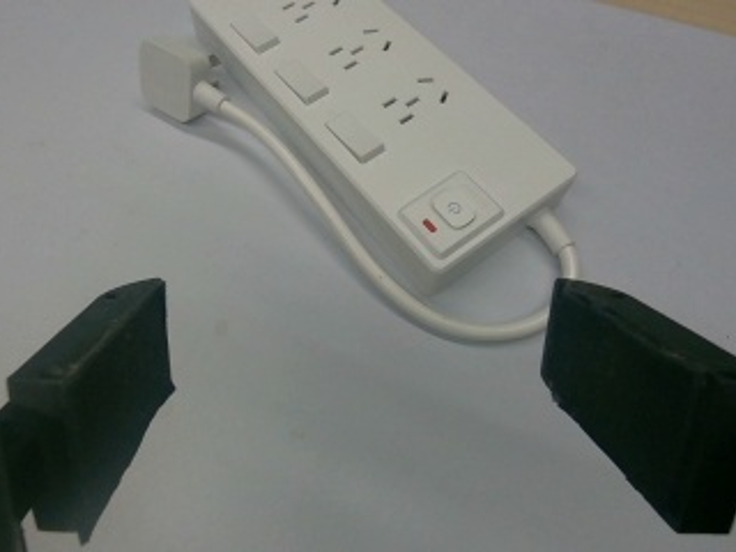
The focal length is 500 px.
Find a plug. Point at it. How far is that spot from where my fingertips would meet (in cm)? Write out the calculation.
Where the fingertips would meet: at (349, 304), depth ~ 11.2 cm
Plug: at (173, 79), depth ~ 25.4 cm
Ahead = object depth - fingertip depth = 25.4 - 11.2 = 14.2 cm
Right of the fingertips ~ -7.8 cm
Down from the fingertips ~ -10.6 cm
Straight-line distance = sqrt(ahead**2 + right**2 + down**2) = sqrt(14.2**2 + (-7.8)**2 + (-10.6)**2) = 19.4 cm
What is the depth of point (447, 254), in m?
0.207
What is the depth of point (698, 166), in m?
0.249
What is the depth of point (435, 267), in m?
0.206
